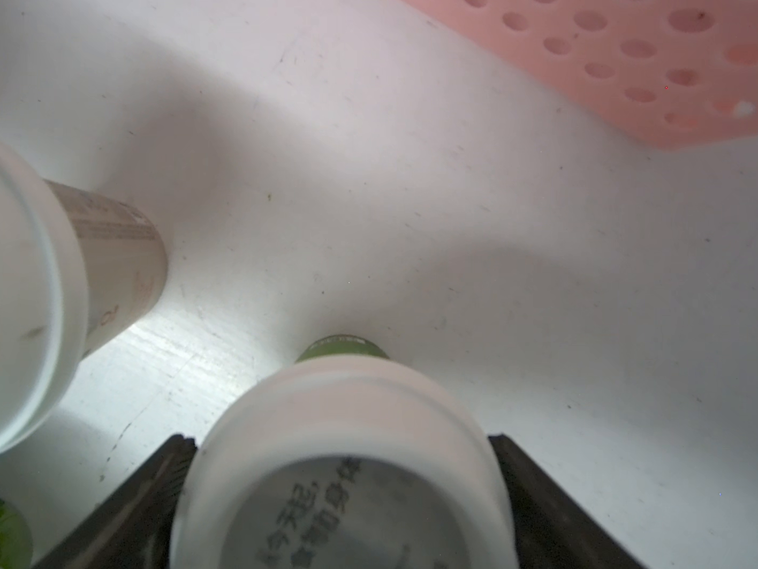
### Which way and how far, on each of its three axes, should the hand travel to reach the pink basket near (683, 29)?
a) 7.6 cm to the left, 9.3 cm up, 2.7 cm forward
b) 7.6 cm to the right, 9.3 cm up, 2.7 cm forward
c) 7.6 cm to the left, 9.3 cm down, 2.7 cm forward
d) 7.6 cm to the right, 9.3 cm down, 2.7 cm forward
b)

